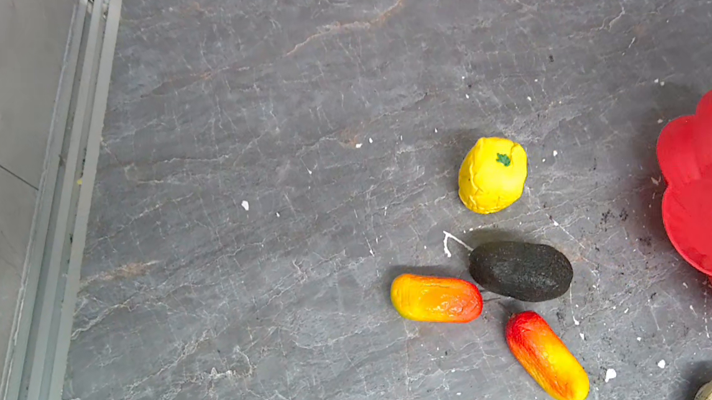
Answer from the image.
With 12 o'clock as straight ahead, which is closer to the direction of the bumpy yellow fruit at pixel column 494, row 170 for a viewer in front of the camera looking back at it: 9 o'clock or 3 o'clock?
9 o'clock

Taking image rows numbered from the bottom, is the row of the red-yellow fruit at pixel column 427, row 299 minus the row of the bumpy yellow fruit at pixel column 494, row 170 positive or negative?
negative

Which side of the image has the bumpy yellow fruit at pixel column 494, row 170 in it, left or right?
right

